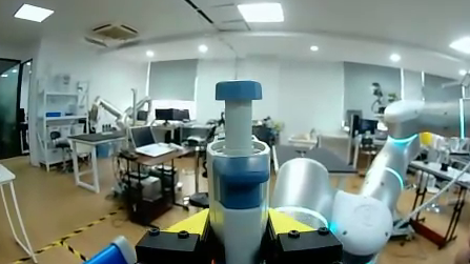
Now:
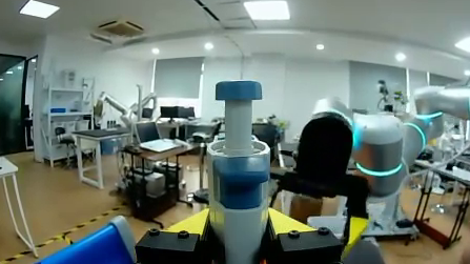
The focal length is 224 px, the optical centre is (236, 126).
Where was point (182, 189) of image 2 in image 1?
[178, 193]
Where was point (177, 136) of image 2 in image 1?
[172, 139]
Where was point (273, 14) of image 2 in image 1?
[268, 16]
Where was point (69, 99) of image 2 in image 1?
[64, 103]
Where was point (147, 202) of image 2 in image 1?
[144, 206]
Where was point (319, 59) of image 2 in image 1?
[313, 60]
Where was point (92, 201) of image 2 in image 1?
[88, 206]
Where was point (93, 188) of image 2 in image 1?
[89, 193]
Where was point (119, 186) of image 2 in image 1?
[115, 191]
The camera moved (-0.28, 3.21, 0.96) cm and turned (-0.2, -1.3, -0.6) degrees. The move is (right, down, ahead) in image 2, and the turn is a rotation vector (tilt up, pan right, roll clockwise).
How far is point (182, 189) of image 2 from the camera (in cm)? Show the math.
Same point in image 1: (178, 193)
Lens distortion: small
Corrected for the turn = (178, 193) rotated by (0.2, 1.3, 0.6) degrees = (183, 191)
Shift in y = 191 - 189 = 2 px, too small to triangulate
Depth ~ 301.4 cm
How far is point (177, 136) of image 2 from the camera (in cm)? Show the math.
Same point in image 1: (172, 139)
Lens distortion: small
Corrected for the turn = (172, 139) rotated by (0.2, 1.3, 0.6) degrees = (177, 137)
Shift in y = 137 - 136 = 1 px, too small to triangulate
Depth ~ 552.9 cm
